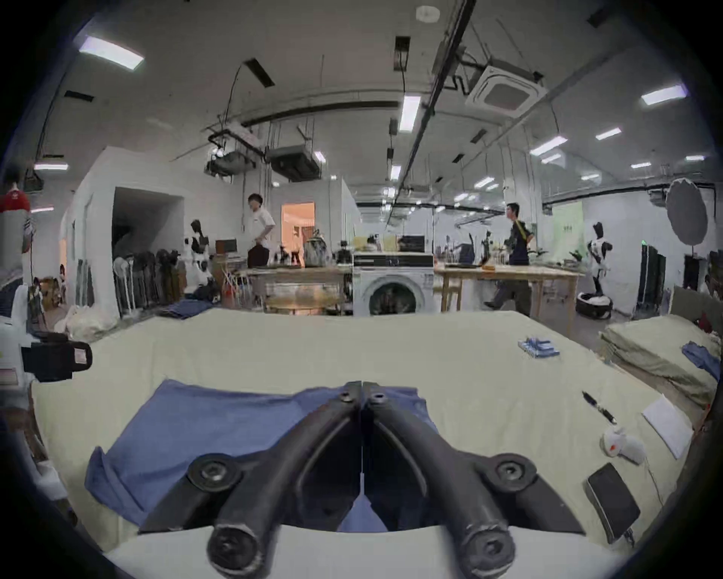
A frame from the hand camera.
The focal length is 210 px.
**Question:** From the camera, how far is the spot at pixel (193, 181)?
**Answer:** About 382 centimeters

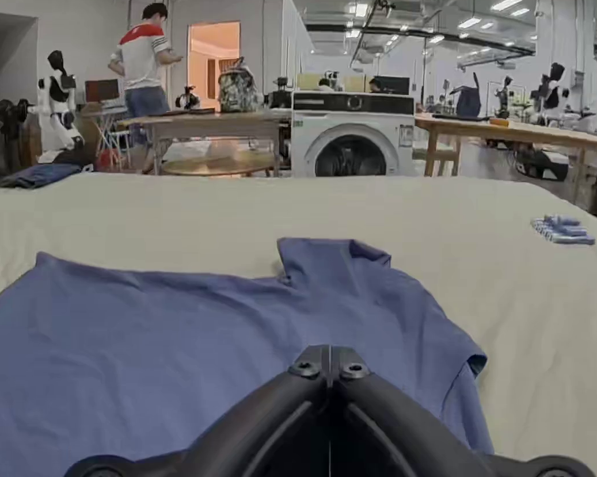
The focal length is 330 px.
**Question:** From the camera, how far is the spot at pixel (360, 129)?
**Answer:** About 147 centimeters

